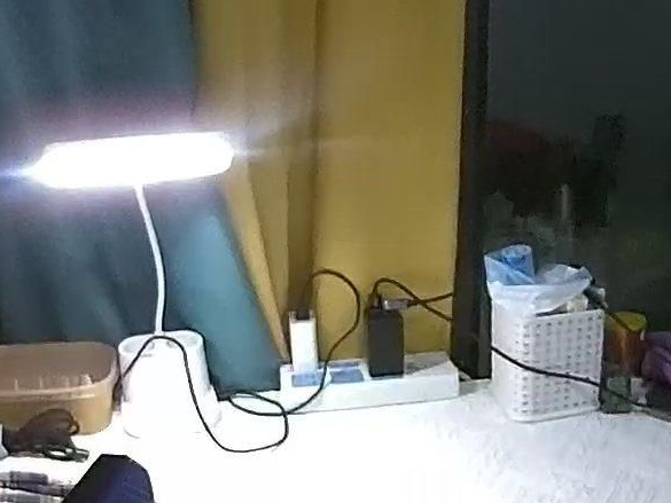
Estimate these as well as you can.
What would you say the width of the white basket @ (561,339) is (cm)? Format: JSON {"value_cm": 11.0}
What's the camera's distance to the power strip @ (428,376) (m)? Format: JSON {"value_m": 0.746}
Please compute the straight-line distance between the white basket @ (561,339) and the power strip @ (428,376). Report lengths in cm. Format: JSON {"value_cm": 15.3}
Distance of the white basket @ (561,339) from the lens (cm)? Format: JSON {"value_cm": 68.0}
